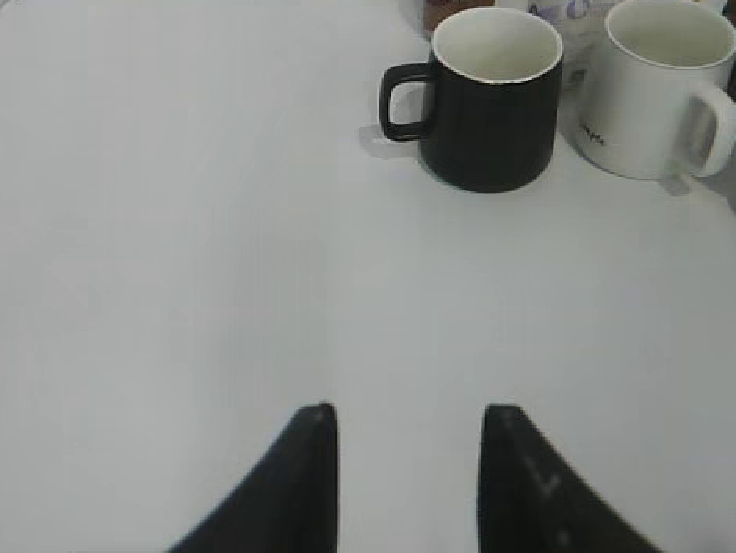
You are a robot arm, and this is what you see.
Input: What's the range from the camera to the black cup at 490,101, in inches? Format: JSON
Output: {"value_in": 17.0}
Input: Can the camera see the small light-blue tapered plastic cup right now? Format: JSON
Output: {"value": false}
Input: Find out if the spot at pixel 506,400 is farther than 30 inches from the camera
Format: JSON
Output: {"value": false}
